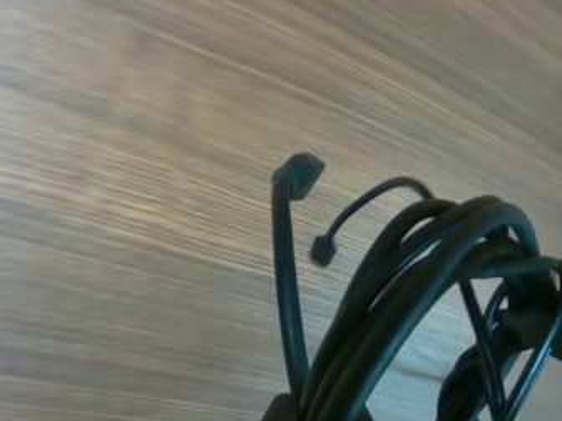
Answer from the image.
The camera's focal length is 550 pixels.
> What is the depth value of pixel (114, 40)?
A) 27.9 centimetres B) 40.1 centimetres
A
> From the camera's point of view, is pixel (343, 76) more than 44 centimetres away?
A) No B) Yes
A
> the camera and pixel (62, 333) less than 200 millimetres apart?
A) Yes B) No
B
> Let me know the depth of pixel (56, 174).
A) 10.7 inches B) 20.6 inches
A
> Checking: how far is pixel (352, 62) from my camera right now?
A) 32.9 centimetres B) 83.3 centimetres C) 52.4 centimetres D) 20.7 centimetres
A
